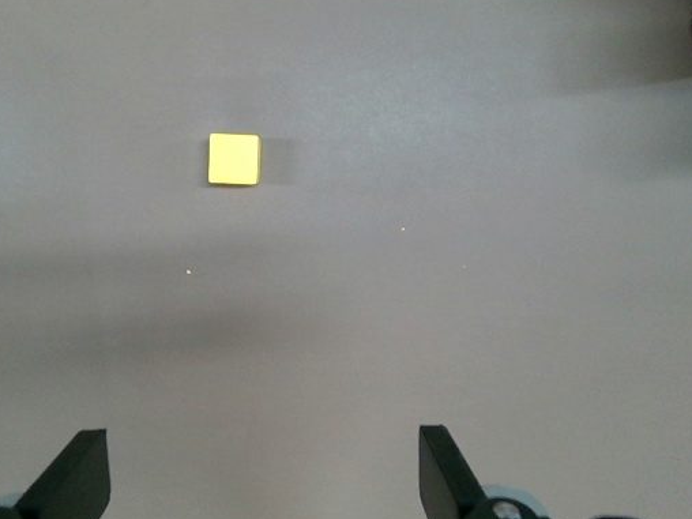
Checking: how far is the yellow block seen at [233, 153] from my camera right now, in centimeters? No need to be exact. 53 centimeters
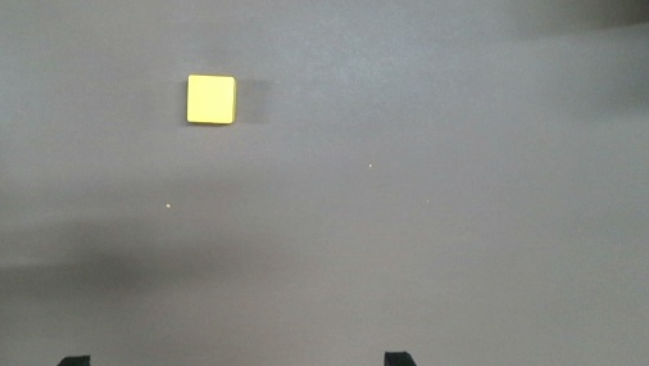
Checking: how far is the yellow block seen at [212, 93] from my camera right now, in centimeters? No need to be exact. 53 centimeters
